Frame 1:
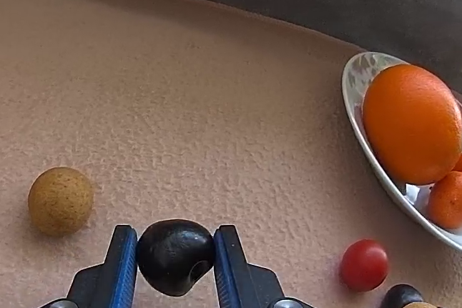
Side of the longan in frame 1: left.
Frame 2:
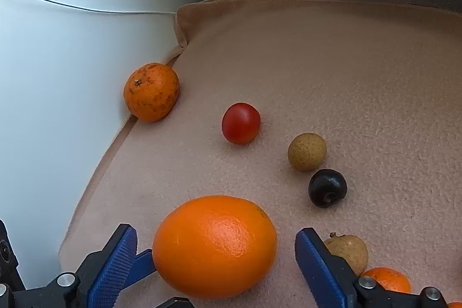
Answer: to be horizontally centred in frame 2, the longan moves left.
